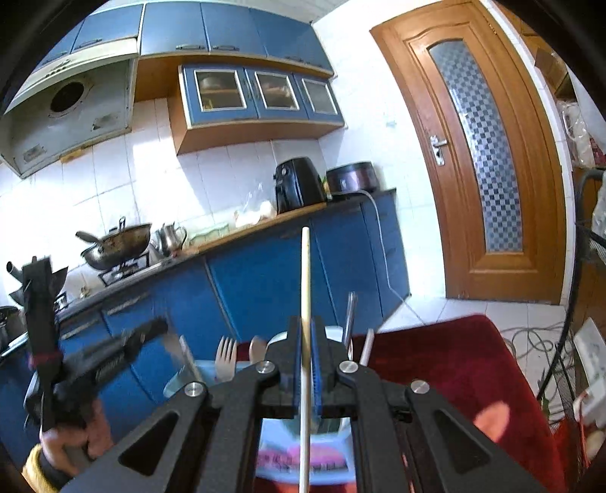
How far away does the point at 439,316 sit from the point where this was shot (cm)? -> 123.3 cm
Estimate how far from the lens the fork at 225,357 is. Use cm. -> 22.2 cm
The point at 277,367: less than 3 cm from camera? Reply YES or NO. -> NO
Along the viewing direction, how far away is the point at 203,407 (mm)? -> 60 mm
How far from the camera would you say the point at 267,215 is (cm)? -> 108.4 cm
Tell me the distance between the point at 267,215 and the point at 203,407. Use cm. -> 106.9 cm
